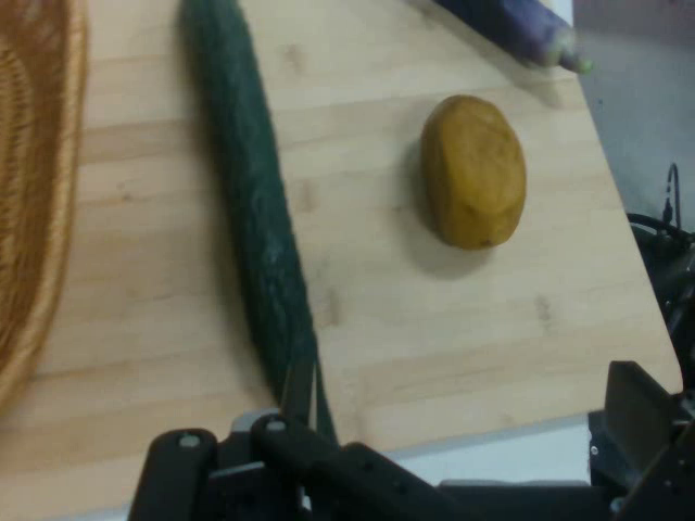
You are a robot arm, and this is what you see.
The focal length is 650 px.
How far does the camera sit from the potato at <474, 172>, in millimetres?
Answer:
363
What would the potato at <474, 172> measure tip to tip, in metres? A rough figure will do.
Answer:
0.09
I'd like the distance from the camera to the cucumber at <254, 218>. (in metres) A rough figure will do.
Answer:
0.35
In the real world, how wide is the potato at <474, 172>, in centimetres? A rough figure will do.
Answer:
6
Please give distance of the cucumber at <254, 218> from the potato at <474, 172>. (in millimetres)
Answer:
123
